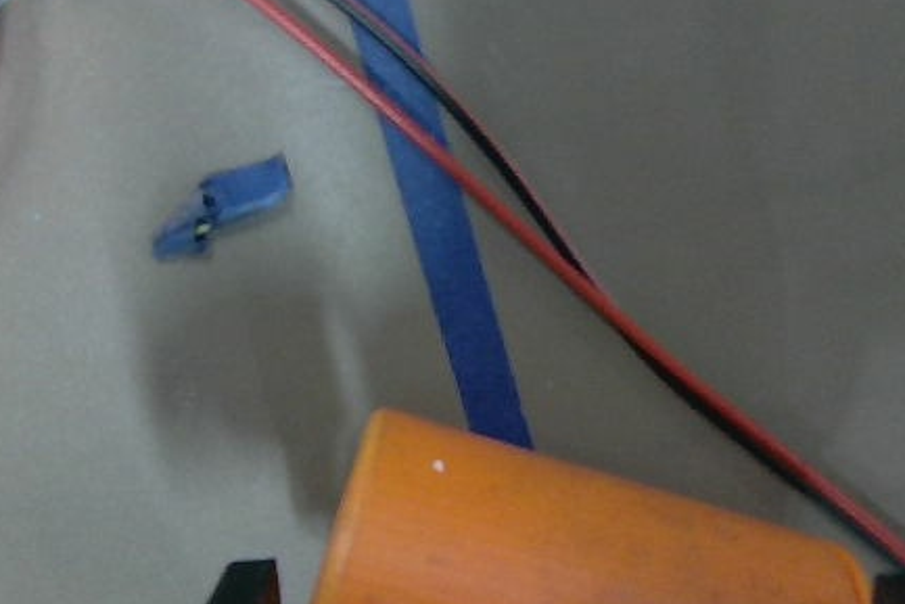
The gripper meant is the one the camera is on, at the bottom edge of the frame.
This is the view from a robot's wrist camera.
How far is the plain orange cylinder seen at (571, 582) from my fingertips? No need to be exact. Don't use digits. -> Three centimetres
